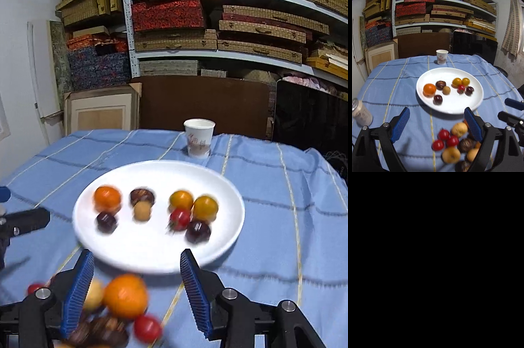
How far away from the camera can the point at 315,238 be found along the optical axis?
10.64 inches

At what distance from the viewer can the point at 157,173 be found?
16.07 inches

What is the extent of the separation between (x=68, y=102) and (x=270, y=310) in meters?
1.741

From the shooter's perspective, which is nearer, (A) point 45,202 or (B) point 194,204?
(B) point 194,204

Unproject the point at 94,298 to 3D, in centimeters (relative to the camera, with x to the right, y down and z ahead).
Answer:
(-7.7, 12.5, 17.1)

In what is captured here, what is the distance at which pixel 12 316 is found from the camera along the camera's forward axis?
0.157 ft

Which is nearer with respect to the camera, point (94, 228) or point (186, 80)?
point (94, 228)

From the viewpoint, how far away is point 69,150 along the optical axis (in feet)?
1.870

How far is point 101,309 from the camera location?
185mm

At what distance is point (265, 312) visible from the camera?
2.73 inches

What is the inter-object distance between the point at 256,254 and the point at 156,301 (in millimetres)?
152

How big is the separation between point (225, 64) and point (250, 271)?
131.9 cm

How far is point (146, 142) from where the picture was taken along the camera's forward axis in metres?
0.603

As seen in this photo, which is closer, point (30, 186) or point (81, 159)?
point (30, 186)

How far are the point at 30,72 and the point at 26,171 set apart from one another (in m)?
1.198

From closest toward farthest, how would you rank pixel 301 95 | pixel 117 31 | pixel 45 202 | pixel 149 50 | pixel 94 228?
pixel 94 228 < pixel 45 202 < pixel 301 95 < pixel 149 50 < pixel 117 31

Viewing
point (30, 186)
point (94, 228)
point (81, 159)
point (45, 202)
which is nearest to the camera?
point (94, 228)

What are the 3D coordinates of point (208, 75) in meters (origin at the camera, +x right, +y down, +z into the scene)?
(0.242, -0.634, 1.231)

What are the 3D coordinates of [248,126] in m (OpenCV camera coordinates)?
(0.472, -0.302, 1.235)

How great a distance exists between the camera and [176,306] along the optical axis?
0.197m

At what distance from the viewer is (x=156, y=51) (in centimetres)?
120.3

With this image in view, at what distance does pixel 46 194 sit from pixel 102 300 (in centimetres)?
29.8

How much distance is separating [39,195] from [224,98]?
1152 mm
